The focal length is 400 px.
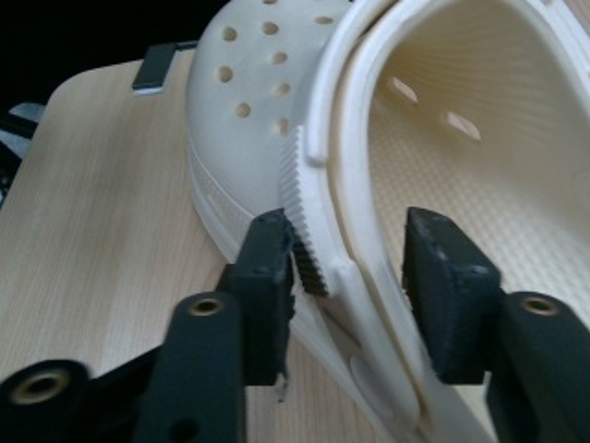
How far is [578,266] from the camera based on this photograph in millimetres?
143

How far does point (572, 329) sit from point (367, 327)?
34 millimetres

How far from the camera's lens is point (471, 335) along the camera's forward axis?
0.07 m

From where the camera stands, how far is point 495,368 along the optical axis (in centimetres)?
6.8

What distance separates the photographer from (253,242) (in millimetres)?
81

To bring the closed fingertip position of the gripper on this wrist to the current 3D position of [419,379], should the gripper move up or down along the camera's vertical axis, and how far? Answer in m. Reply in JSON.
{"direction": "down", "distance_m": 0.024}

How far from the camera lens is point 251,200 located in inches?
4.60

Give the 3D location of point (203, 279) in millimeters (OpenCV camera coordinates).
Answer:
(-39, 25, 175)

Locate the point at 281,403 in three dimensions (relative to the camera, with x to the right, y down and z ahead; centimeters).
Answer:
(-0.5, 6.4, 14.1)

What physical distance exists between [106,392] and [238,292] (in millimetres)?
25

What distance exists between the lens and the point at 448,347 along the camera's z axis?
0.07 m

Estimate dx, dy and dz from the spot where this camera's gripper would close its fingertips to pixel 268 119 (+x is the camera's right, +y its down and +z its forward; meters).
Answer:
(-0.023, -0.038, 0.012)

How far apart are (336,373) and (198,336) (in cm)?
8.9

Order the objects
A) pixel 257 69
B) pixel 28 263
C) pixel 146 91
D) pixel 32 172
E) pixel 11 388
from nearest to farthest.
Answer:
pixel 11 388, pixel 257 69, pixel 28 263, pixel 32 172, pixel 146 91

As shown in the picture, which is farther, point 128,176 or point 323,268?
point 128,176

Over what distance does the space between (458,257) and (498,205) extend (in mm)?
109

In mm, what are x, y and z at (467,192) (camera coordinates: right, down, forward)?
(76, -13, 172)

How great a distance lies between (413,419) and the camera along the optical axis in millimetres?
76

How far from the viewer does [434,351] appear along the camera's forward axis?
0.07 meters

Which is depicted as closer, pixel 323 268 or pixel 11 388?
pixel 11 388

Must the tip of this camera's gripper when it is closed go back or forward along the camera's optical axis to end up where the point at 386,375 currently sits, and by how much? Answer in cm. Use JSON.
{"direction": "back", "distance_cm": 3.5}

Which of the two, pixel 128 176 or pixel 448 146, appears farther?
pixel 128 176

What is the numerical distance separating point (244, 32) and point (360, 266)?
10.1cm

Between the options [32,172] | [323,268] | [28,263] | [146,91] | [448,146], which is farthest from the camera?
[146,91]

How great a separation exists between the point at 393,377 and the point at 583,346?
33mm

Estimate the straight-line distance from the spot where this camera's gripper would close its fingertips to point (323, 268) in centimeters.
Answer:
3.3

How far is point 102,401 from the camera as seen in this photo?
0.06m
